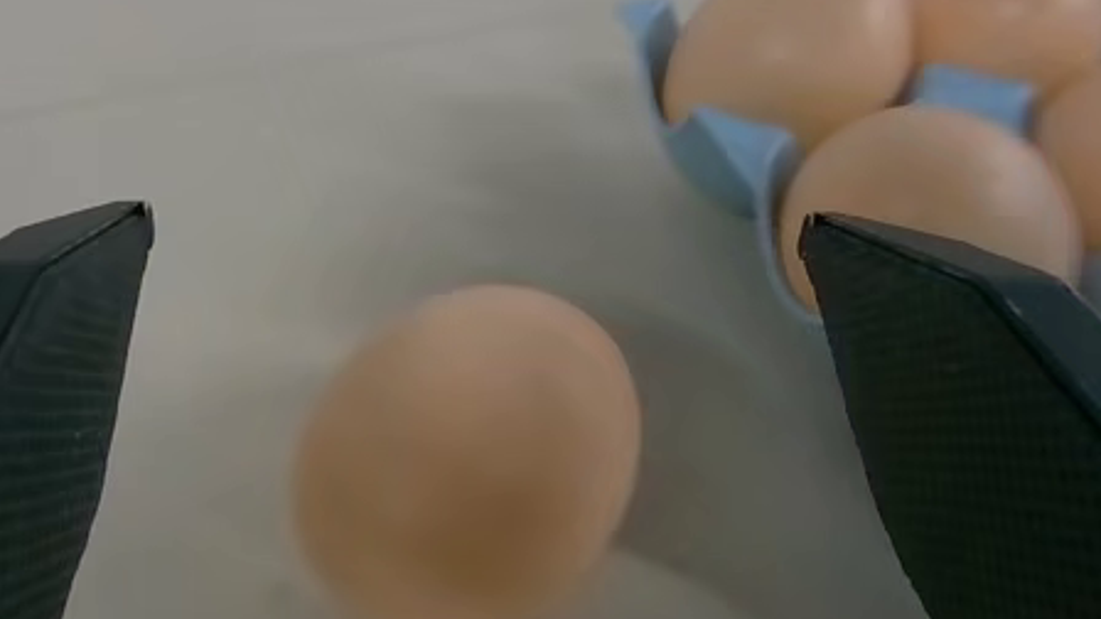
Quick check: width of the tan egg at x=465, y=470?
approximately 3.8 cm

